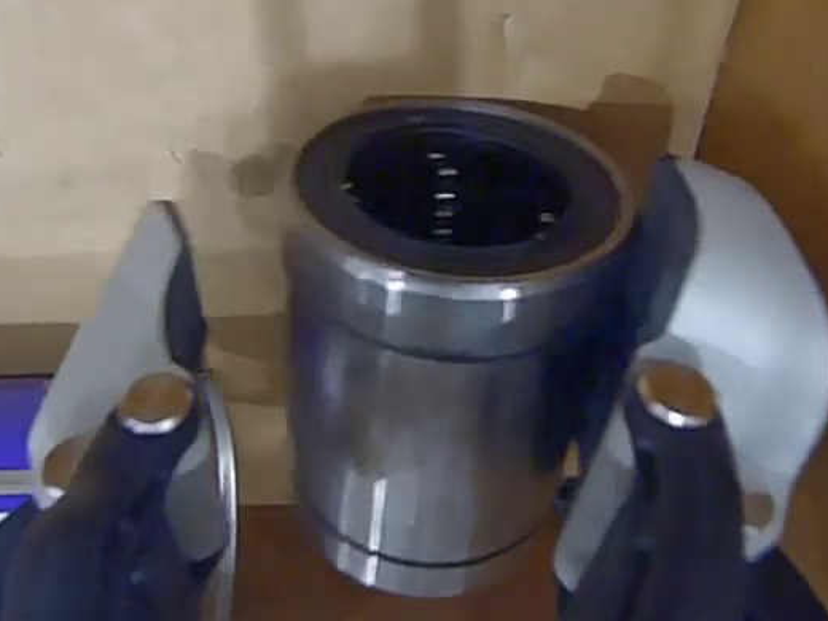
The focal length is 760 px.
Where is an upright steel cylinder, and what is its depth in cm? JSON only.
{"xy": [430, 387], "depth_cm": 10.0}
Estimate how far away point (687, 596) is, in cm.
6.7
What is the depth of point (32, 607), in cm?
6.6
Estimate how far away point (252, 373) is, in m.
0.17
